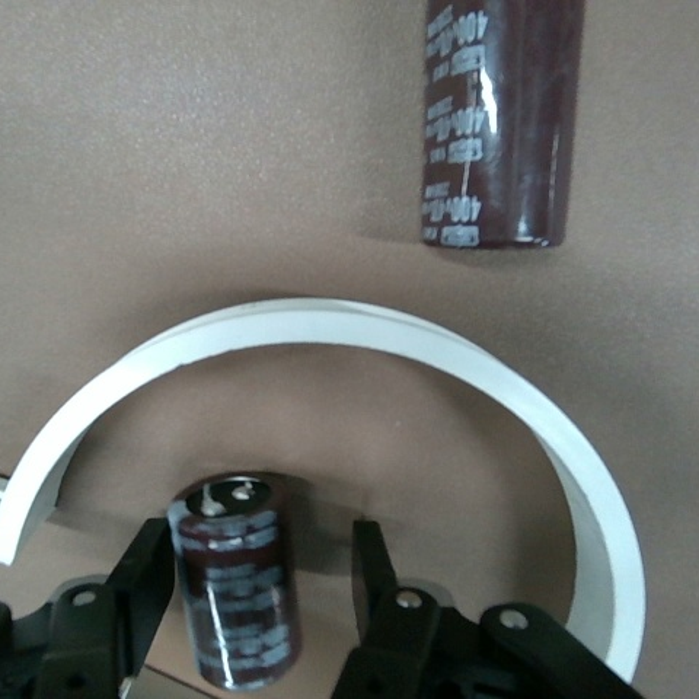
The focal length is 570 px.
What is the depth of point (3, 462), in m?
0.158
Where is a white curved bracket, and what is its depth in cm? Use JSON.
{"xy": [321, 319], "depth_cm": 12.0}
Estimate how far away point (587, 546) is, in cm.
14.3
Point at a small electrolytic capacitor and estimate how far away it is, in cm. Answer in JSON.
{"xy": [236, 580], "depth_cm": 13.1}
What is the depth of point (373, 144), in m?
0.134
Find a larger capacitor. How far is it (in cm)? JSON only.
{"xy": [495, 125], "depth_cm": 10.7}
